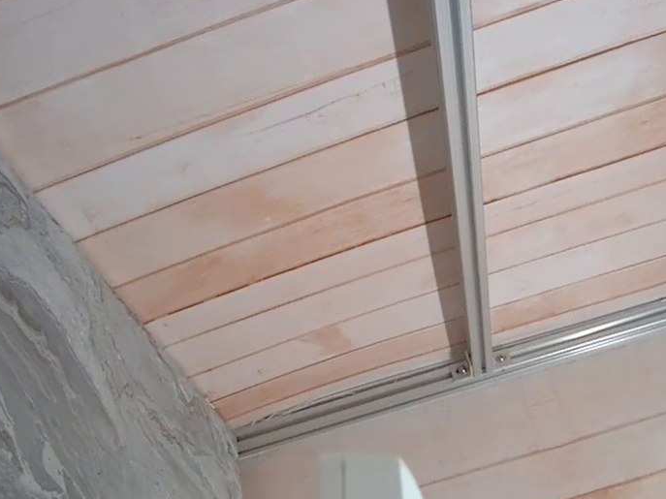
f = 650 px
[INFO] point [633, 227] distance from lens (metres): 0.816
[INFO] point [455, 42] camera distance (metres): 0.556
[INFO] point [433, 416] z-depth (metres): 0.934
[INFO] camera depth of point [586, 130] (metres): 0.695
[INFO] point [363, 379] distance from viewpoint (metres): 0.951
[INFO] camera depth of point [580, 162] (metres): 0.725
